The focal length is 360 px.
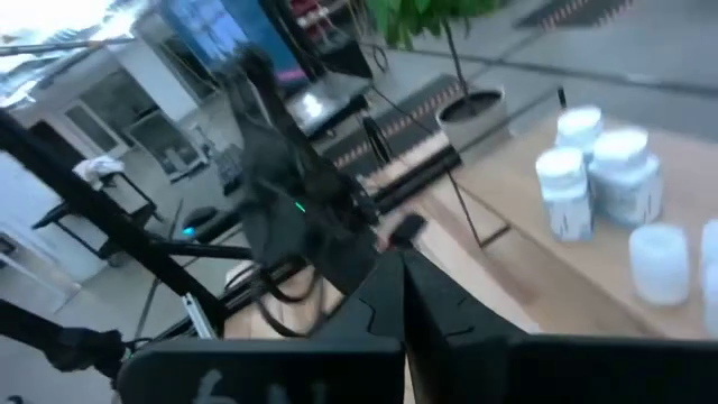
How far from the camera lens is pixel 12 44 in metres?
3.805

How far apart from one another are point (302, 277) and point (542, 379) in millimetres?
788

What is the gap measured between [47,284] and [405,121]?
4130 millimetres

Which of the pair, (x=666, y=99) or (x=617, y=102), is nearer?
(x=666, y=99)

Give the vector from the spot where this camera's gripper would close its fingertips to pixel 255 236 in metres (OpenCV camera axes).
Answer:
(-0.114, 0.010, 0.236)

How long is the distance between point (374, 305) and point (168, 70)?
540.0 centimetres

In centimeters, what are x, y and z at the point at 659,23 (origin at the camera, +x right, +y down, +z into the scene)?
(214.0, -132.9, 261.5)

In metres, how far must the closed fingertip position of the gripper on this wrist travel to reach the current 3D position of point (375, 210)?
0.725

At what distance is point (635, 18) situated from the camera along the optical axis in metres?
2.819

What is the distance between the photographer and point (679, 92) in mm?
2007

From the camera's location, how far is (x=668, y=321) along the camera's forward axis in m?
0.270

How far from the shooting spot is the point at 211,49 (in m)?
1.193

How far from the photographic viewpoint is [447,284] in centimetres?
8.1

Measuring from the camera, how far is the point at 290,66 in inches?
39.18

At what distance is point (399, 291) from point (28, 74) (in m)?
5.557

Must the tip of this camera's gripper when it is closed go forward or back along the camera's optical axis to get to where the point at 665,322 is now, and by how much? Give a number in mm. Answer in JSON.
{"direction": "forward", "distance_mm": 161}

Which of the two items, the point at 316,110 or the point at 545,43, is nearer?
the point at 316,110

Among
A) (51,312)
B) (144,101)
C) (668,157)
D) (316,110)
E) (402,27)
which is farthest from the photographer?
(144,101)

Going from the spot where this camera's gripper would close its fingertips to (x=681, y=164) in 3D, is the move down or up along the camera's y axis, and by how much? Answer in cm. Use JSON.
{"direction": "up", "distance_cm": 6.0}

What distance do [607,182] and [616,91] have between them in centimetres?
249.2

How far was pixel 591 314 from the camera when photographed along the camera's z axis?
1.457 feet

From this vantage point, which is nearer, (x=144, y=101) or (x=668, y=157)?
(x=668, y=157)

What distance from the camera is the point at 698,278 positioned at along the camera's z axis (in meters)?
0.281

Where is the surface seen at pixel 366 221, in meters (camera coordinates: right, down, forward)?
(0.004, 0.035, 0.809)

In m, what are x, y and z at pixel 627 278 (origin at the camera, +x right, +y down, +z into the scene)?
(0.224, 0.062, 0.307)

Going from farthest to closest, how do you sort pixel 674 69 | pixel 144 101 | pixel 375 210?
pixel 144 101
pixel 674 69
pixel 375 210

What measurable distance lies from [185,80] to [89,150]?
1.449 metres
